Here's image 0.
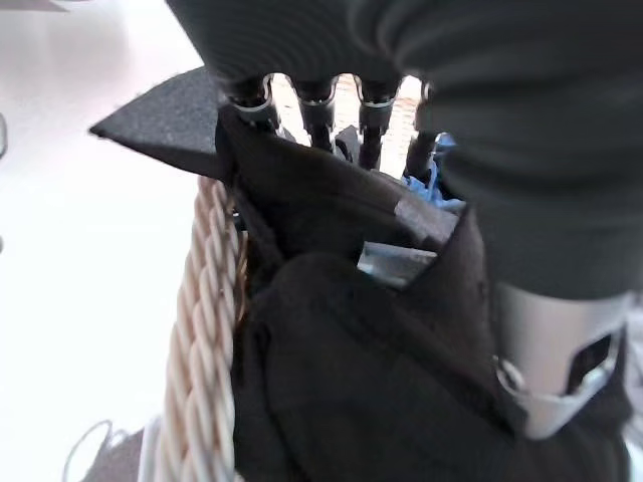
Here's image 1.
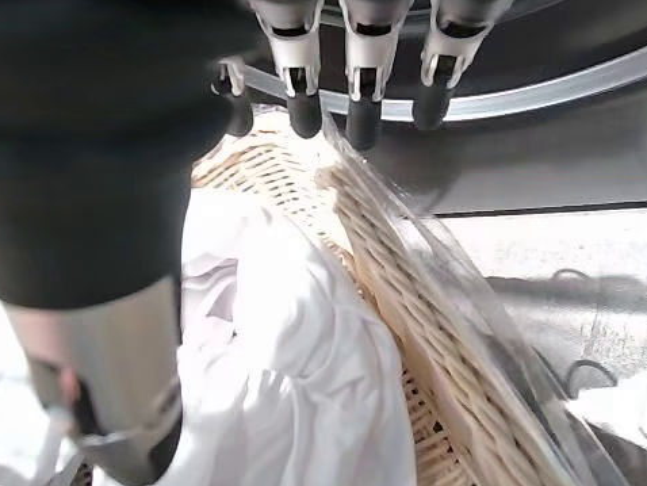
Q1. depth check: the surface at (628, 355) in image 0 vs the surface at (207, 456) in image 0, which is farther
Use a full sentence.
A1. Ranking the surface at (628, 355) in image 0 and the surface at (207, 456) in image 0 by depth, the farther comes out as the surface at (628, 355) in image 0.

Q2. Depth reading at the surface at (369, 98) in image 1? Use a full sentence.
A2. Measured from the camera, the surface at (369, 98) in image 1 is 158 millimetres away.

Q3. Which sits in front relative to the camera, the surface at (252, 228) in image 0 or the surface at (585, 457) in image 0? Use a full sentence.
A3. Out of the surface at (252, 228) in image 0 and the surface at (585, 457) in image 0, closest to the camera is the surface at (585, 457) in image 0.

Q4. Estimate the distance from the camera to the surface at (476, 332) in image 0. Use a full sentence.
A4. The distance from the camera to the surface at (476, 332) in image 0 is 121 millimetres.

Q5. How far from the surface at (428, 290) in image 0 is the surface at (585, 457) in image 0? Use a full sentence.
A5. Measured point to point, the surface at (585, 457) in image 0 and the surface at (428, 290) in image 0 are 69 millimetres apart.

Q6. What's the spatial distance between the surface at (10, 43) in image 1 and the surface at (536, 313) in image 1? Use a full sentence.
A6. The 3D distance between the surface at (10, 43) in image 1 and the surface at (536, 313) in image 1 comes to 654 millimetres.

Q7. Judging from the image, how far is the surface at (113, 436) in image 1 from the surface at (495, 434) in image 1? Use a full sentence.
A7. The surface at (495, 434) in image 1 lies at a distance from the surface at (113, 436) in image 1 of about 121 millimetres.

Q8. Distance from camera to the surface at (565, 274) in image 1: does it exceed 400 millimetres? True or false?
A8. True

